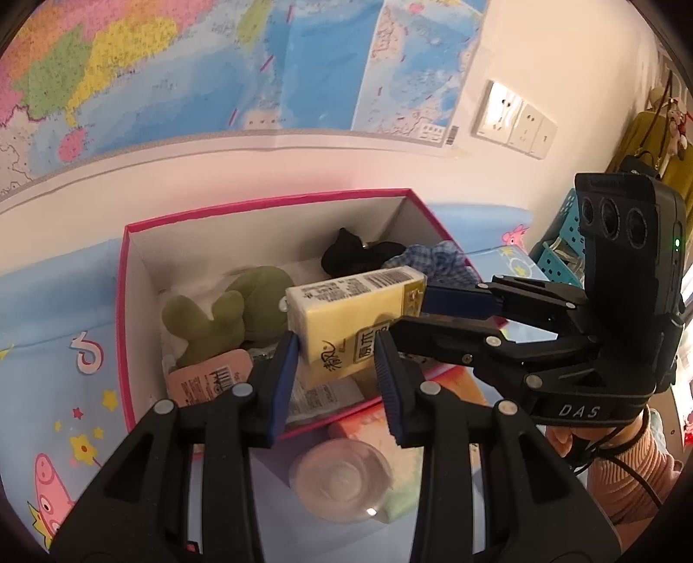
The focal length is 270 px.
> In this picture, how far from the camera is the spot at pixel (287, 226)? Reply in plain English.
From the viewpoint of this photo, the spot at pixel (287, 226) is 24.9cm away.
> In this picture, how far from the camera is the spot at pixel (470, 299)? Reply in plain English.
From the viewpoint of this photo, the spot at pixel (470, 299) is 14.3cm away.
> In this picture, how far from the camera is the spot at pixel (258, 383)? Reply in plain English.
From the viewpoint of this photo, the spot at pixel (258, 383) is 8.2cm away.
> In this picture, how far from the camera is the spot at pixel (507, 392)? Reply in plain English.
From the viewpoint of this photo, the spot at pixel (507, 392) is 7.7cm away.
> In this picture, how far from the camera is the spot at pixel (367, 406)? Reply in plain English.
From the viewpoint of this photo, the spot at pixel (367, 406) is 17.0cm away.
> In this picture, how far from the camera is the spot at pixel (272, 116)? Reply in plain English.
From the viewpoint of this photo, the spot at pixel (272, 116) is 20.2cm away.
